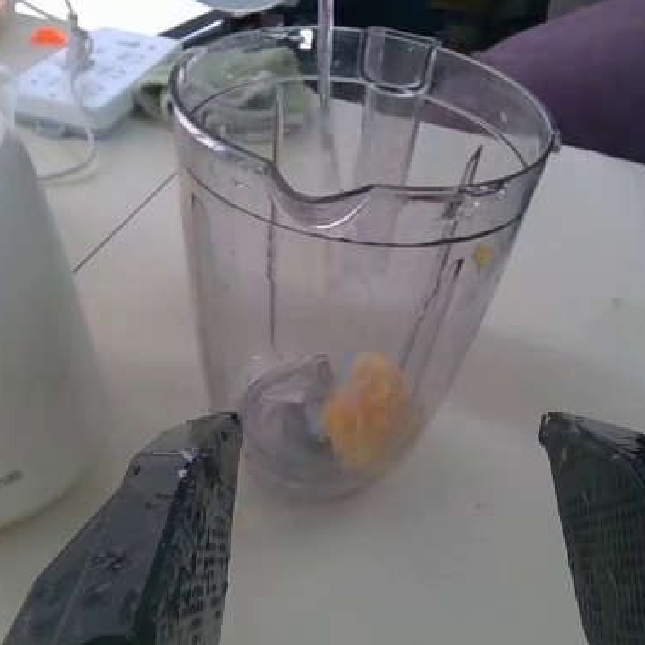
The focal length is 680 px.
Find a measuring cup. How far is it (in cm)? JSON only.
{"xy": [348, 256], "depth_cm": 20.2}
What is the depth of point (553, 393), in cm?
39.1
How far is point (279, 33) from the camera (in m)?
0.256
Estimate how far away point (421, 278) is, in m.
0.217
